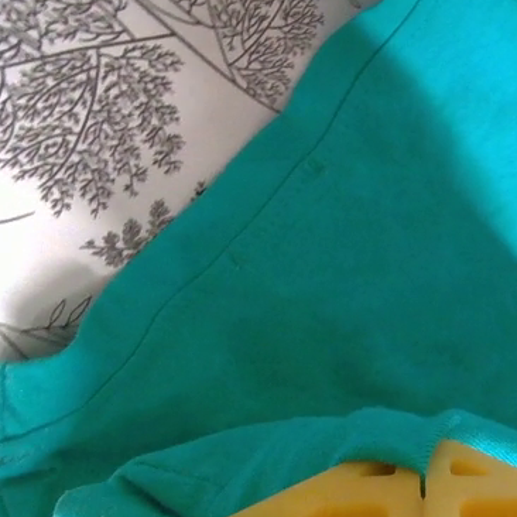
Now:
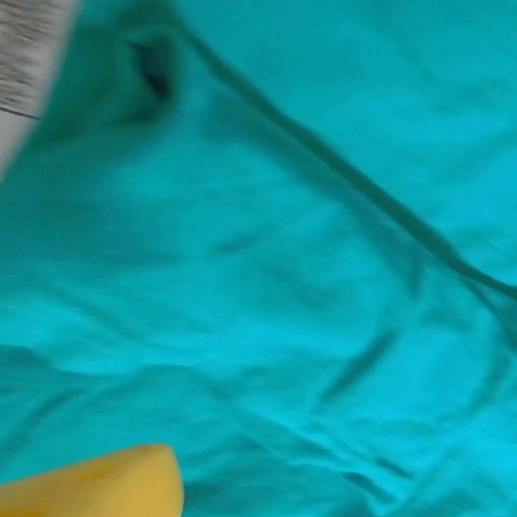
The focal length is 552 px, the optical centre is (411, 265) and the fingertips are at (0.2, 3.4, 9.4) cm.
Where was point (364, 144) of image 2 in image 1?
[508, 176]
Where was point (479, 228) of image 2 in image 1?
out of view
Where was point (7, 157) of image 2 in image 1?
[249, 138]
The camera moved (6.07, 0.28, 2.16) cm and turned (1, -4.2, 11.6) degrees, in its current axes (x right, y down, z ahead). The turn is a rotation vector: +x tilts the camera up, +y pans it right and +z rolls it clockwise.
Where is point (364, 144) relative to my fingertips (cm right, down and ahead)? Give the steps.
Same point in image 1: (508, 176)
Lens distortion: small
With the camera's turn undone = (508, 176) rotated by (-1, 4.2, -11.6) degrees = (530, 163)
Shift in x = 530 - 364 = 166 px
Pixels from centre = 530 - 411 = 119 px
Depth = (focal length · move right - pixels from centre · move ahead) / shift = (552 · 6.07 - 119 · 2.16) / 166 = (3350.64 - 257.04) / 166 = 3093.6 / 166 = 18.6 cm
Right of the camera = (x - centre x) · depth / focal length = (364 - 411) · 18.6 / 552 = -1.6 cm
Down from the camera = (y - centre y) · depth / focal length = (144 - 265) · 18.6 / 552 = -4.1 cm
Offset = (right, down, depth) - fingertips = (-1.6, -4.1, 18.6) - (0.2, 3.4, 9.4) = (-1.8, -7.5, 9.2) cm
Between the fingers? no
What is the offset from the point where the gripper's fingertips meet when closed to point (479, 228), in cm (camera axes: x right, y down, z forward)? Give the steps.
Same point in image 1: out of view, so can't triangulate
Estimated depth ≈ 22.6 cm
Right of the camera = (x - centre x) · depth / focal length = (479 - 411) · 22.6 / 552 = 2.8 cm
Down from the camera = (y - centre y) · depth / focal length = (228 - 265) · 22.6 / 552 = -1.5 cm
Offset = (right, down, depth) - fingertips = (2.8, -1.5, 22.6) - (0.2, 3.4, 9.4) = (2.6, -4.9, 13.2) cm
Between the fingers? no
